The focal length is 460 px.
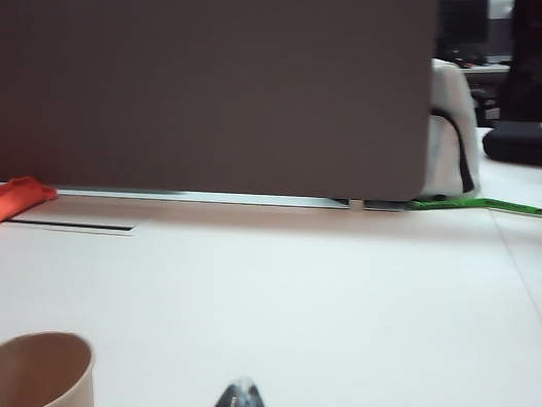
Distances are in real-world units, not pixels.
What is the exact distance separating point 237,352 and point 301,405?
3.40 inches

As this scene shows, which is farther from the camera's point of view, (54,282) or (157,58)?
(157,58)

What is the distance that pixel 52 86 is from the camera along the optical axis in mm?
778

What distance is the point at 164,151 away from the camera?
77.3cm

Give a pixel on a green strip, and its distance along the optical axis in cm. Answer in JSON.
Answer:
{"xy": [485, 204], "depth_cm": 73.1}

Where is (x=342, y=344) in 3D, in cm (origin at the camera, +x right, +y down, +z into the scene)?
(6.5, 12.8, 42.1)

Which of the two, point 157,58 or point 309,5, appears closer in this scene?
point 309,5

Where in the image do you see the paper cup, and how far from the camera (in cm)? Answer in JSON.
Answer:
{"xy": [24, 396], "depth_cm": 29.6}

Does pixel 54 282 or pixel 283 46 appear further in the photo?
pixel 283 46

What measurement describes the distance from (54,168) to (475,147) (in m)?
0.722

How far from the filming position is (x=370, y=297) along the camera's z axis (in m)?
0.493

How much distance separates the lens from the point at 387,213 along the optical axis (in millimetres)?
722

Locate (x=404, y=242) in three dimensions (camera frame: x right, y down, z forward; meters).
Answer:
(0.179, 0.052, 0.622)

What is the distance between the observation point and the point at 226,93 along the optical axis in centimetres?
71.0

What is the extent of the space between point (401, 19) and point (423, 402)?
18.84 inches

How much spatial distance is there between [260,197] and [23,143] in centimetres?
42.7

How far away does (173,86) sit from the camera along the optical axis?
0.726 metres

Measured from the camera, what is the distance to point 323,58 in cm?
65.7

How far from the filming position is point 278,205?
77.8cm
